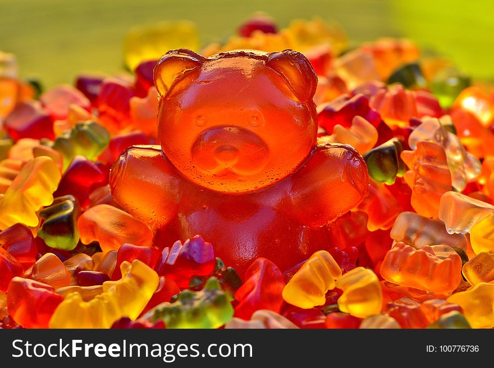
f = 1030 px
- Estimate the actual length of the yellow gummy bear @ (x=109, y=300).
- Roughly 2.1 centimetres
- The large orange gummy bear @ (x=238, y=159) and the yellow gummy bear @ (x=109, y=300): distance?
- Roughly 3.4 centimetres
